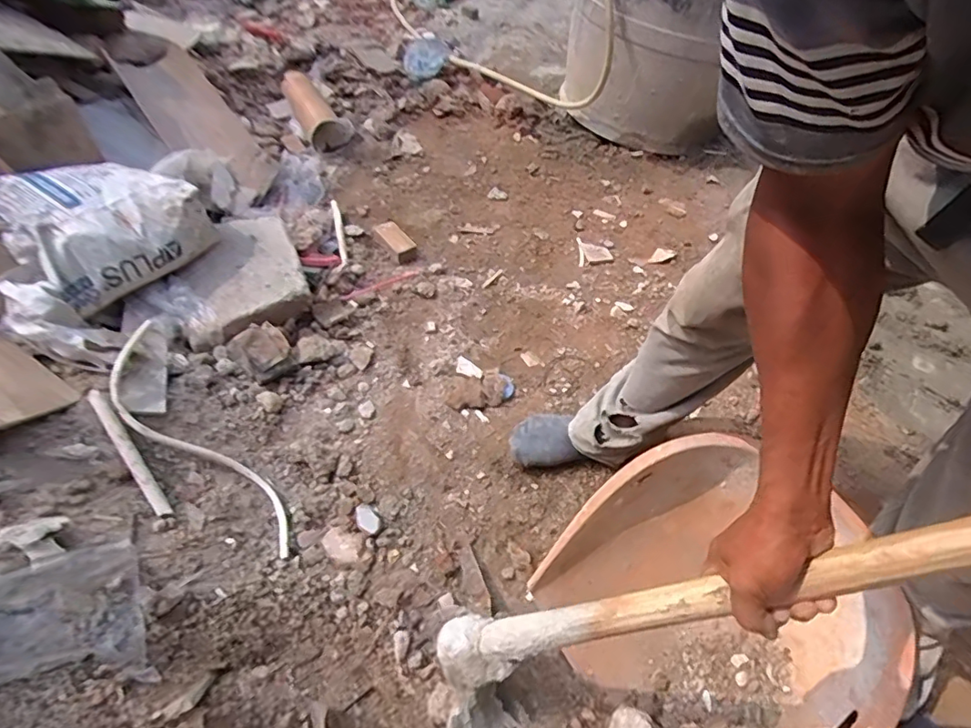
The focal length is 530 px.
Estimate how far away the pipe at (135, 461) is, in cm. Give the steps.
Edges: (92, 389), (167, 516)
Real size ≈ 19.0 cm
Apparent size = √((167 − 92)² + (516 − 389)²) = 147 px
Distance from the camera = focal length × real size ÷ apparent size = 530 × 19.0 ÷ 147 = 68.5 cm
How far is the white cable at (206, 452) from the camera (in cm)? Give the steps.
Edges: (123, 346), (283, 560)
Real size ≈ 37.4 cm
Apparent size = √((283 − 123)² + (560 − 346)²) = 267 px
Distance from the camera = focal length × real size ÷ apparent size = 530 × 37.4 ÷ 267 = 74.2 cm
